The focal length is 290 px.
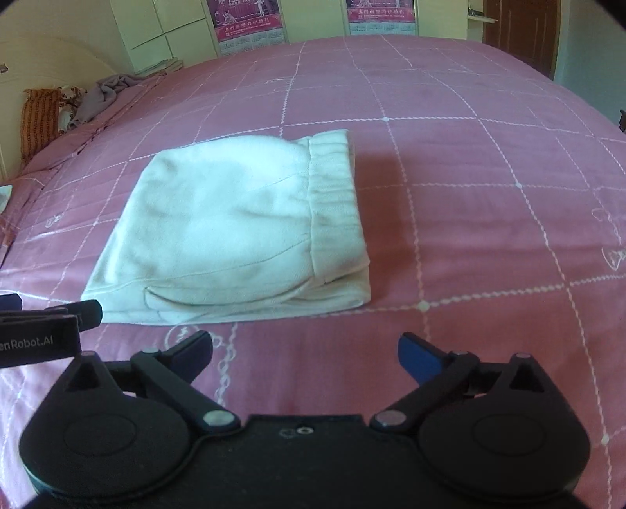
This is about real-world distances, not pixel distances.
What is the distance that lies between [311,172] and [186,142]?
31.4 cm

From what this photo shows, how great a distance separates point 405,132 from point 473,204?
0.500 feet

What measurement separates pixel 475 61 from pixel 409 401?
3.134 feet

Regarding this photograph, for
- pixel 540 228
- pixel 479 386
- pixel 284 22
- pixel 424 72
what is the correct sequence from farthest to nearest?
pixel 284 22 → pixel 424 72 → pixel 540 228 → pixel 479 386

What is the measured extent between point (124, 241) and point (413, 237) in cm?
29.9

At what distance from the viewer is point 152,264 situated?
0.249 metres

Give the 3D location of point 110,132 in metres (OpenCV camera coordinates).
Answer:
(-0.555, -0.379, 0.625)

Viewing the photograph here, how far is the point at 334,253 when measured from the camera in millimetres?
198

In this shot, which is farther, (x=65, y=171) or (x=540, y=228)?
(x=65, y=171)

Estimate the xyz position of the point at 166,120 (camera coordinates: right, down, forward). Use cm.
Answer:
(-31.0, -32.5, 53.5)

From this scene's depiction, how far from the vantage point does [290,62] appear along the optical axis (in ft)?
2.291

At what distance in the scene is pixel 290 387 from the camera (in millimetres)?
193

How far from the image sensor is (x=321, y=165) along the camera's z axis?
9.73 inches

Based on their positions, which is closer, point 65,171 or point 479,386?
point 479,386

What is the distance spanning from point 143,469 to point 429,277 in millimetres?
238

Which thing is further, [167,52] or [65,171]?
[167,52]

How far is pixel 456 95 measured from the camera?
1.348 ft

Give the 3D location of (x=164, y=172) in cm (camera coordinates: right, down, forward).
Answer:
(-18.9, -12.6, 34.5)

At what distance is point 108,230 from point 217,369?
301 mm

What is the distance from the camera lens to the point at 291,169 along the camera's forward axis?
10.36 inches

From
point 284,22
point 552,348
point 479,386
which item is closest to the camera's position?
point 479,386

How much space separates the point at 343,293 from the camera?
0.702ft

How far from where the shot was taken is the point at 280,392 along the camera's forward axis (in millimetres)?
192
